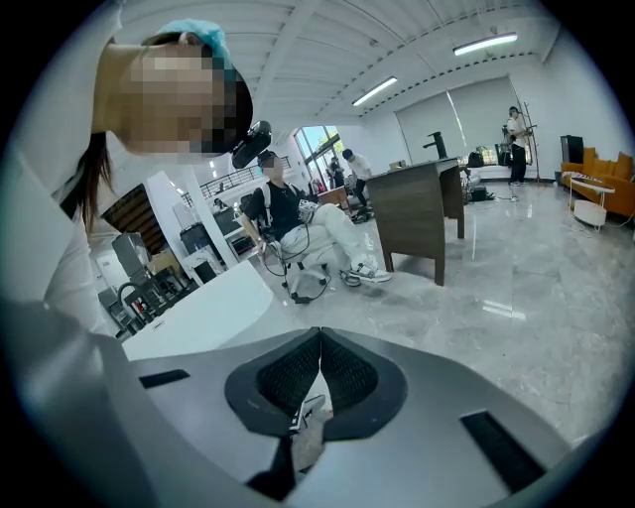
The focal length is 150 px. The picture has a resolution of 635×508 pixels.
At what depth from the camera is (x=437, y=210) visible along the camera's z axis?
647 millimetres

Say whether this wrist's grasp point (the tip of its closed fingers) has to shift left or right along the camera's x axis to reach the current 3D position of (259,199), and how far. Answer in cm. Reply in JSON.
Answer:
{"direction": "left", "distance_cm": 47.6}

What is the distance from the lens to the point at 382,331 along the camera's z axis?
2.451ft

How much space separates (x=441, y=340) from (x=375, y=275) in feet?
1.649

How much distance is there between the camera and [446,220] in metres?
1.559

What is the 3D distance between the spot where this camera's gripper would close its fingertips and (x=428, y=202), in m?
0.865

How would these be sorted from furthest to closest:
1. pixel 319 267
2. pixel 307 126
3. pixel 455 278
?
pixel 307 126, pixel 319 267, pixel 455 278

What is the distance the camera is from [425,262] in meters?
1.100

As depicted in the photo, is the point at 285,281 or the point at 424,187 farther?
the point at 285,281

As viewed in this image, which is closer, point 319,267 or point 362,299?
point 362,299

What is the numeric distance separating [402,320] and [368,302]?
11.03 inches

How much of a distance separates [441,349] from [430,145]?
1.245 m

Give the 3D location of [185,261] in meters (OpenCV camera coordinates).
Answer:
(-2.238, 0.118, 1.951)

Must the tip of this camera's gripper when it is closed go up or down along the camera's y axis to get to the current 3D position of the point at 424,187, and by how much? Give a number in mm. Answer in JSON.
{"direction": "up", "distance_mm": 401}

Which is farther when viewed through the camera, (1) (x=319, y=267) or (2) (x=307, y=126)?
(2) (x=307, y=126)

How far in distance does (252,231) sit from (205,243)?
7.645 feet

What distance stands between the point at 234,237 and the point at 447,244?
3418mm

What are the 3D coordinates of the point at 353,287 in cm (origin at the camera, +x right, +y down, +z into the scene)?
(27.3, 27.5, 120.7)

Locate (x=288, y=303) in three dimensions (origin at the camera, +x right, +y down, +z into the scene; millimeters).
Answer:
(-308, 462, 1350)

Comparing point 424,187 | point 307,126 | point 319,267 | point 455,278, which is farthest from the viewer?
point 307,126

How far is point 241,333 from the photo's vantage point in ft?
0.999

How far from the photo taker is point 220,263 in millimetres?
2815

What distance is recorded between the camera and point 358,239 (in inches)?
38.84

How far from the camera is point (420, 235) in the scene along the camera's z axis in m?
0.801

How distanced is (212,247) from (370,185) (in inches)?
125.99

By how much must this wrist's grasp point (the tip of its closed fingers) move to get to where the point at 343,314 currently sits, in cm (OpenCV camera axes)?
(16.7, 36.5, 88.5)

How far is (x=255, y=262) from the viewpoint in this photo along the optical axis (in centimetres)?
310.9
